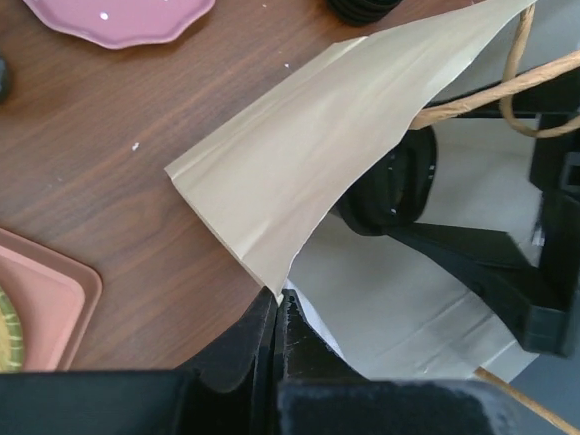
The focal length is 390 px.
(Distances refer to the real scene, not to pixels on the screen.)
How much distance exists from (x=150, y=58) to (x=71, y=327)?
10.08 inches

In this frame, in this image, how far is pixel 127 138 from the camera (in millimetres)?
376

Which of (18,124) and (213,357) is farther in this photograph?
(18,124)

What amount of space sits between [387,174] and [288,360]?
7.09 inches

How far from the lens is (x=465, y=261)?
7.62 inches

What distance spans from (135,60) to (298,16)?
0.561ft

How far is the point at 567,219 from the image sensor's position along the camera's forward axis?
15.5cm

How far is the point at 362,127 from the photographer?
0.147 m

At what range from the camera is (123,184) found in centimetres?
37.6

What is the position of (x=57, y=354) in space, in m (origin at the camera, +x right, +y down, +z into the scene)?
(-0.201, 0.119, 0.336)

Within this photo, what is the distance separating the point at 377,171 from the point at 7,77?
0.326 metres

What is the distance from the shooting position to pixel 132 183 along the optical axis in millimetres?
378

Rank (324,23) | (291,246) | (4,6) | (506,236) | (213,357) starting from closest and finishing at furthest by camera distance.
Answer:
(213,357)
(291,246)
(506,236)
(4,6)
(324,23)

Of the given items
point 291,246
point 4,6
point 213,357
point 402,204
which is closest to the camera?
point 213,357

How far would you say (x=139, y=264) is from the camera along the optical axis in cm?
38.1

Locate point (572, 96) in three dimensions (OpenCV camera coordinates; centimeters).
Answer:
(9.7, -4.2, 13.1)

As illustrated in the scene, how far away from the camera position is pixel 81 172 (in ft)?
1.205

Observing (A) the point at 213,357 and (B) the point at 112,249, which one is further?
(B) the point at 112,249

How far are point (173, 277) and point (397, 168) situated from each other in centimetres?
25.1

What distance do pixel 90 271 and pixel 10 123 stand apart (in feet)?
0.487

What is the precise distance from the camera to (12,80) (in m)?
0.351

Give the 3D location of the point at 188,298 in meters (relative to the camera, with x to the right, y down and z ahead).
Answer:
(-0.102, 0.082, 0.393)

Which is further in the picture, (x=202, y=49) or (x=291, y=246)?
(x=202, y=49)
